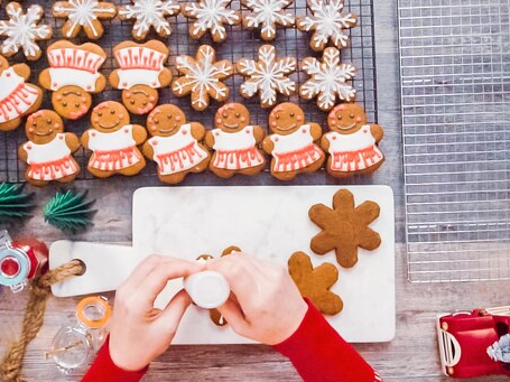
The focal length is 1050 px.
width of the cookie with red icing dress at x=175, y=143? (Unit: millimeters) approximately 70 millimeters
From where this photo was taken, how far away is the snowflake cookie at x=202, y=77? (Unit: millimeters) approximately 1156 millimeters
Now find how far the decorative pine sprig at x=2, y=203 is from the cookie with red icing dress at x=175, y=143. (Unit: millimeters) approximately 201 millimeters
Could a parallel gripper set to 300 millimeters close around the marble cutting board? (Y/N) Y
